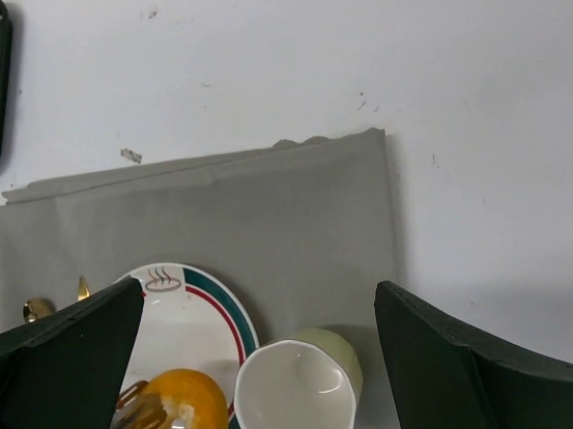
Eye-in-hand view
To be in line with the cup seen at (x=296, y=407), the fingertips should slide 2.4 centimeters right.
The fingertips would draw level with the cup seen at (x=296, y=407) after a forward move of 1.4 centimeters.
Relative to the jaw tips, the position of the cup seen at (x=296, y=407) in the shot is lower.
